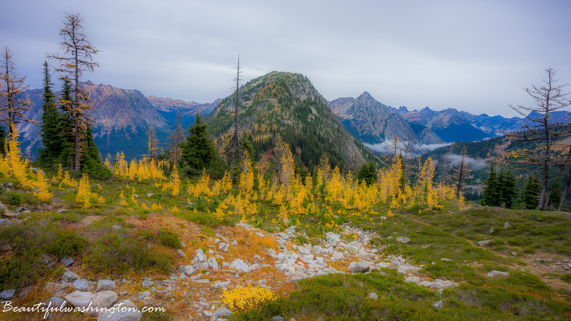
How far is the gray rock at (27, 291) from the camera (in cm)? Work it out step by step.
Edge pixels: (18, 292), (35, 287)
True size ≈ 37.5 cm
Size in the image = √((35 − 18)² + (292 − 287)²) = 18 px
Focal length ≈ 200 px
Depth = focal length × true size ÷ size in the image = 200 × 37.5 ÷ 18 = 416.7 cm
